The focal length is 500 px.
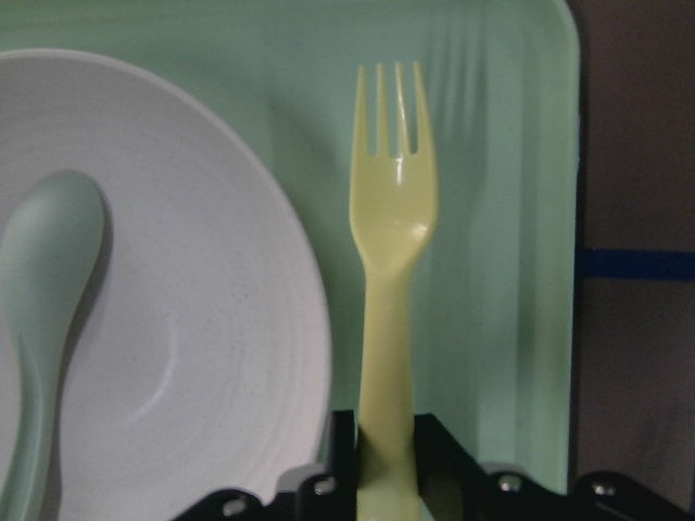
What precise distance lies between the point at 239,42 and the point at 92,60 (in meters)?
0.048

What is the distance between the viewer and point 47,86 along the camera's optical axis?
6.54 inches

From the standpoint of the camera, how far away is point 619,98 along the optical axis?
0.529 ft

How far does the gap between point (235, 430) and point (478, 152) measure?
0.130m

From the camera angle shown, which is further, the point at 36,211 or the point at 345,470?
the point at 36,211

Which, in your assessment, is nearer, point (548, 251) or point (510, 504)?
point (510, 504)

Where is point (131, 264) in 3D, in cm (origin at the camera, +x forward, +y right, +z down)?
(18.1, -7.8, 0.1)

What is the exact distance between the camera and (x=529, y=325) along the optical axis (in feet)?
0.556

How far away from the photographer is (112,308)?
0.603 ft

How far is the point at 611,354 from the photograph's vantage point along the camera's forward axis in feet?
0.552

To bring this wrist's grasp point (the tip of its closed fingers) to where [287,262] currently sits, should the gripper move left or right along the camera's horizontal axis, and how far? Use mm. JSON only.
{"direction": "left", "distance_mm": 32}

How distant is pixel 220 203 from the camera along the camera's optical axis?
171 millimetres

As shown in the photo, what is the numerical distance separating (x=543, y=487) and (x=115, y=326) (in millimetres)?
150

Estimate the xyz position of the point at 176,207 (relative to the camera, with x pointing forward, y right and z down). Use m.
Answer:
(0.176, -0.060, -0.019)

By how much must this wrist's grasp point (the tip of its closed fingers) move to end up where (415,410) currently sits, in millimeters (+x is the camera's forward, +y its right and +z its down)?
(17, 11, -5)

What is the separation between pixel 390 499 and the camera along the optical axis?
0.134 m

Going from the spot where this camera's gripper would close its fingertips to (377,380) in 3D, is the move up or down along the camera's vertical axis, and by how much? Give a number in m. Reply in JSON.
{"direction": "up", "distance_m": 0.024}

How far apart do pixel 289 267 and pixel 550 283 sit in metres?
0.086

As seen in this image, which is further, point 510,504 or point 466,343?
point 466,343

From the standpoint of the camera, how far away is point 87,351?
0.187m

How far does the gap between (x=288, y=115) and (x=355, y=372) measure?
9.4 centimetres

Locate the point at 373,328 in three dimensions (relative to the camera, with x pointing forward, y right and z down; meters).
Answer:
(0.147, 0.007, 0.019)

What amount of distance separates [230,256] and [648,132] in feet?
0.470

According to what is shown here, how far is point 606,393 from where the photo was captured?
16.9 cm

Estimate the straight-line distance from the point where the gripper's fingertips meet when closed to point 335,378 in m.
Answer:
0.031
